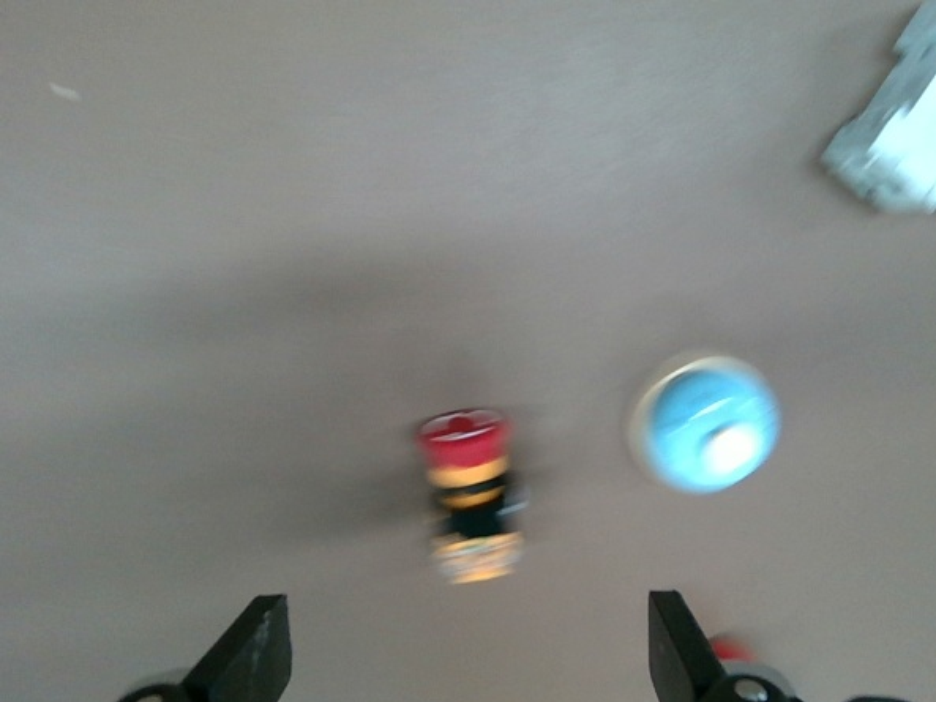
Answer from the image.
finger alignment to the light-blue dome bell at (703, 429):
3.8 in right, then 1.0 in up
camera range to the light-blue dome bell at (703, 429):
10.5 in
